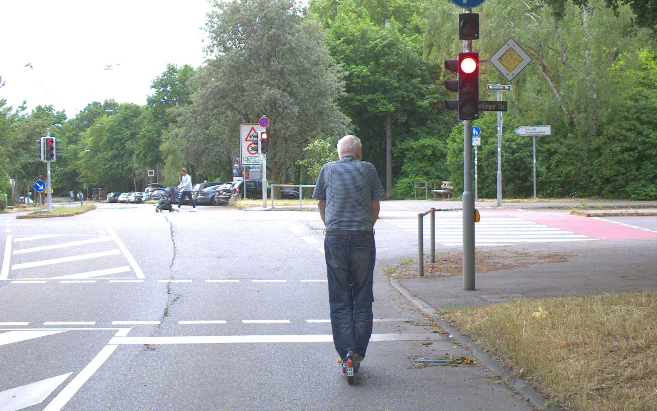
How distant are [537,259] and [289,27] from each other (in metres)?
34.9

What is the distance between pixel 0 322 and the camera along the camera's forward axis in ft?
41.6

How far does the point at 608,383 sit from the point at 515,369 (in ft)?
4.60

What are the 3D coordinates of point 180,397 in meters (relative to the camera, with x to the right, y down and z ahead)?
(-1.07, 1.42, 8.56)

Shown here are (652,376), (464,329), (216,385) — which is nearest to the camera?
(652,376)

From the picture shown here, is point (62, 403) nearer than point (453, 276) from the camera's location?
Yes

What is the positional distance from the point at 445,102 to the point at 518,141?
1803 cm

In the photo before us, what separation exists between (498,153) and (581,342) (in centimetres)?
3927

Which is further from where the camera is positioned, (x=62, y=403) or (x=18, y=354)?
(x=18, y=354)

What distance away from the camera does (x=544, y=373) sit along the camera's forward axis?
27.6 feet

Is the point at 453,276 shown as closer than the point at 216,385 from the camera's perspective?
No

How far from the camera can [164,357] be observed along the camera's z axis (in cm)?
1037

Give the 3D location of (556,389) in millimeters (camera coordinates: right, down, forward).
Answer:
(1558, 1269, 7945)

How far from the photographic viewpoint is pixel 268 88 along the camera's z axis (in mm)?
54527

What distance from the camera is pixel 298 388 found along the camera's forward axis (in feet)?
29.2

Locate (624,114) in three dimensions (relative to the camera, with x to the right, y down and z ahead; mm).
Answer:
(11712, -3364, 46021)

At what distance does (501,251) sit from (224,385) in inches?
596

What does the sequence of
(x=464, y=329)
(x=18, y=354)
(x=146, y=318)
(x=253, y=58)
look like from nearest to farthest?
(x=18, y=354) → (x=464, y=329) → (x=146, y=318) → (x=253, y=58)

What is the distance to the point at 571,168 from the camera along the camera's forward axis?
153ft

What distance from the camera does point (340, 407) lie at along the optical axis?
26.8 ft

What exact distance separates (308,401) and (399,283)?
29.7 feet

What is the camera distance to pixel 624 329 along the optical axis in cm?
957

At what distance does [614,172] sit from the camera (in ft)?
150
